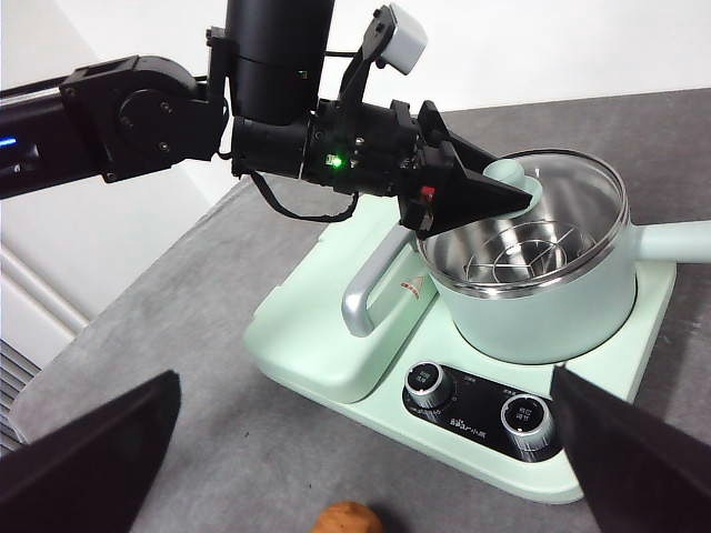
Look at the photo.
Distance (the surface at (552, 116), the surface at (679, 471)) (centimetres) ... 74.0
estimated depth of the surface at (552, 116) (centimetres) ... 73.7
depth at the surface at (228, 280) (centimetres) ... 78.7
larger camera distance the surface at (394, 107) or the surface at (124, 483) ... surface at (394, 107)
the surface at (679, 471) compared to the surface at (399, 18), nearer ... surface at (679, 471)
